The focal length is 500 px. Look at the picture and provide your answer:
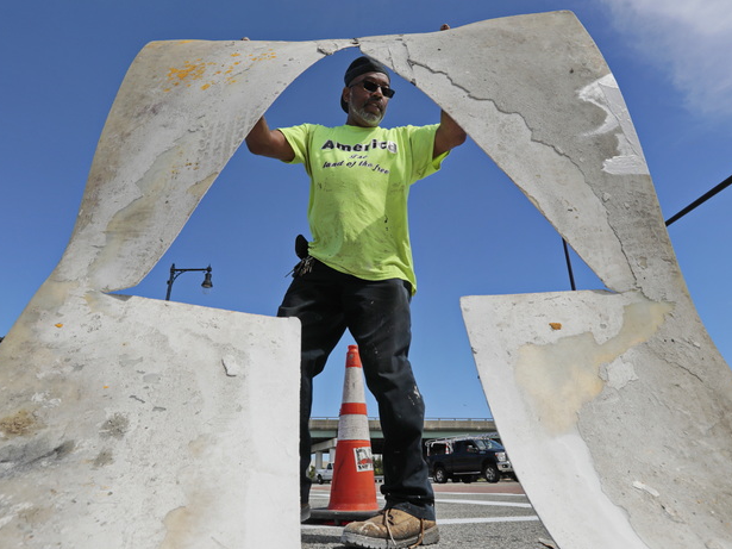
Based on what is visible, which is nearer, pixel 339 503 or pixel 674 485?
pixel 674 485

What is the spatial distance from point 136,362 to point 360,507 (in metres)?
2.85

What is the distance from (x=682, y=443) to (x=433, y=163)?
1.58 m

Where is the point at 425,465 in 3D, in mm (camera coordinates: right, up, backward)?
(248, -793, -2059)

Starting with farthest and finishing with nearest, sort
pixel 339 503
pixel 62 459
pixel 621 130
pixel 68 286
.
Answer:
pixel 339 503 > pixel 621 130 > pixel 68 286 > pixel 62 459

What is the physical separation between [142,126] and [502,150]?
1.25m

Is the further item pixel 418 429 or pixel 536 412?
pixel 418 429

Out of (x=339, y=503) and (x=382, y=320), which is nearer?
(x=382, y=320)

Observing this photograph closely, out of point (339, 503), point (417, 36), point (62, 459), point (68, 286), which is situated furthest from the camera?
point (339, 503)

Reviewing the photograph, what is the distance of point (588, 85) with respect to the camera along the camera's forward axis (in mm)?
1775

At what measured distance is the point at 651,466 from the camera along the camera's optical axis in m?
1.12

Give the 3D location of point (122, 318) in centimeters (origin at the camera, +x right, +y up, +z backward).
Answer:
(-66, -12, -134)

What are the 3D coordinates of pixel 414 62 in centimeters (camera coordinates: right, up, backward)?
(18, 77, -184)

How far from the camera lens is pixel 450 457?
19159 mm

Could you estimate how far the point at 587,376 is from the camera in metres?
1.26

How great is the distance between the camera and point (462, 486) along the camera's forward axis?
14329 millimetres

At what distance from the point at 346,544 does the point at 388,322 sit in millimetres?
892

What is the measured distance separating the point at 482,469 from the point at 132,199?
1838 cm

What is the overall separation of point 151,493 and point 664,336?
4.27 feet

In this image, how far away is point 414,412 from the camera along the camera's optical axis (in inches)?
78.4

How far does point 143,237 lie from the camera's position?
4.92 ft

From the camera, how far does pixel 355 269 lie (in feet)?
6.83

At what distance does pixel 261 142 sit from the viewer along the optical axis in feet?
7.20
